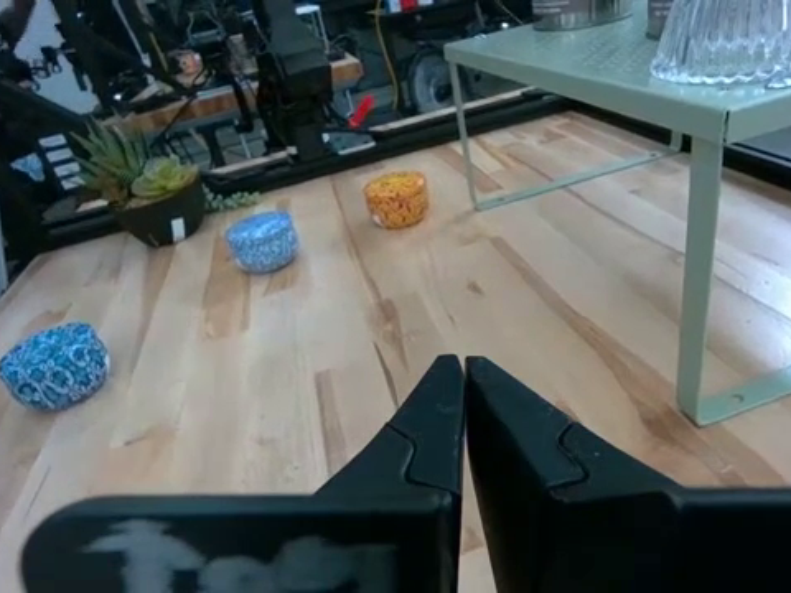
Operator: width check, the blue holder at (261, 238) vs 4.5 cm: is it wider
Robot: Yes
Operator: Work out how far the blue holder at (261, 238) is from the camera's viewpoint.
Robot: Roughly 18.5 in.
